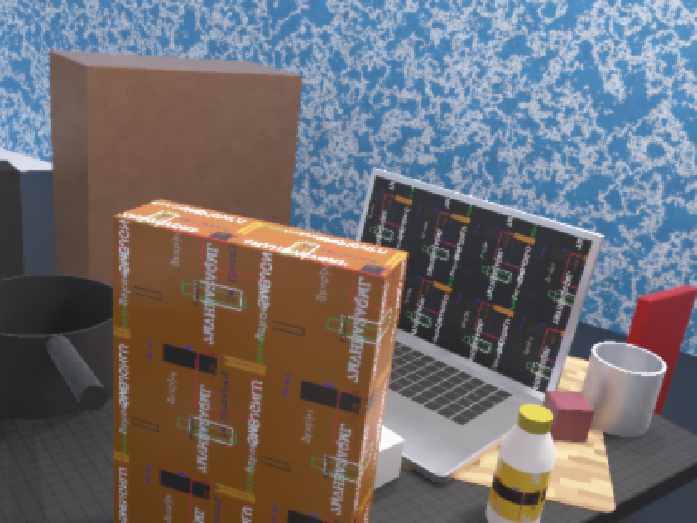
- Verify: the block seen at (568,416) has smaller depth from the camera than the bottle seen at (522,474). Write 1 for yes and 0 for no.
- 0
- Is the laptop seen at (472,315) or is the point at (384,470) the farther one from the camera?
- The laptop seen at (472,315).
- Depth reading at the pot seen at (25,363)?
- 29 inches.
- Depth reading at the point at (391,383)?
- 35 inches.
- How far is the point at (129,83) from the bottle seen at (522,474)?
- 93 inches.
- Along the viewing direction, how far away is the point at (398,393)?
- 34 inches.
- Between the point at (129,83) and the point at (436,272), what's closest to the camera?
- The point at (436,272).
